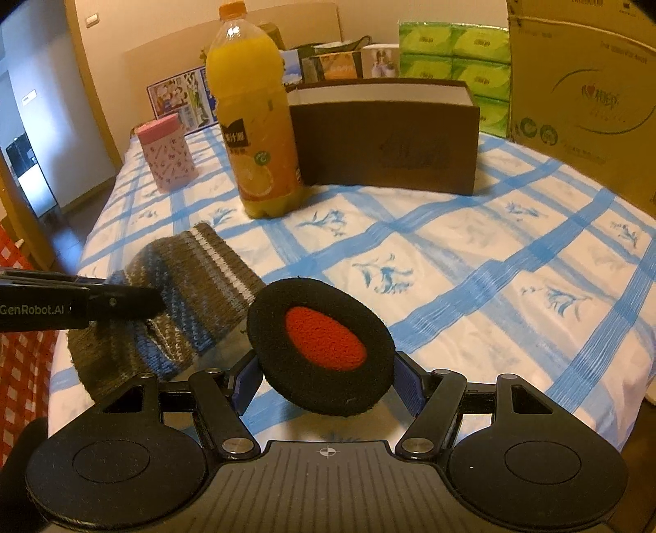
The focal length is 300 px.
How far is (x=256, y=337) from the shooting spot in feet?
0.46

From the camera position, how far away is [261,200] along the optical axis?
14.29 inches

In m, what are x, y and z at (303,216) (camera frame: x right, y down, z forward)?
(-0.030, -0.081, 0.364)

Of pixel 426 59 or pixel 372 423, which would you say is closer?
pixel 372 423

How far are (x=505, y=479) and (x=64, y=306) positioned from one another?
0.15m

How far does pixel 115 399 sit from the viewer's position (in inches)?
2.66

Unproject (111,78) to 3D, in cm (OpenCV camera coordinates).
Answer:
(-121.4, -115.4, 110.4)

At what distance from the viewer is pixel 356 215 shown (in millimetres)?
346

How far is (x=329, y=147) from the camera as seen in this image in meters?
0.37

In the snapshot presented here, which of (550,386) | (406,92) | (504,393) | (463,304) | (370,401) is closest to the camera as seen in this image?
(504,393)

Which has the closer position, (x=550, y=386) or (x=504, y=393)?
(x=504, y=393)

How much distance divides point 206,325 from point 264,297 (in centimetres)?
5.0

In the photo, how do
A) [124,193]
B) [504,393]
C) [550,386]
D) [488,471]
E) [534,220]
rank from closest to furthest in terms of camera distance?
[488,471] → [504,393] → [550,386] → [534,220] → [124,193]

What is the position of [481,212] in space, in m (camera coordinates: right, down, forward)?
(0.180, -0.084, 0.322)

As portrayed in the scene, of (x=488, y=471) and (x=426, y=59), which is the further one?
(x=426, y=59)

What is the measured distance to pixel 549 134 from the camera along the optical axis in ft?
1.33

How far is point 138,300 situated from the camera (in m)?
0.15

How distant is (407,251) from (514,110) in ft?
1.50

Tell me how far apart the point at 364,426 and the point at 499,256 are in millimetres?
205

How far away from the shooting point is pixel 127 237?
0.41m

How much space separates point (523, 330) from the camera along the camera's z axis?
0.20m

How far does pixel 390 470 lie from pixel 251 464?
0.089ft

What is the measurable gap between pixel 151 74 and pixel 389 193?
1674 millimetres
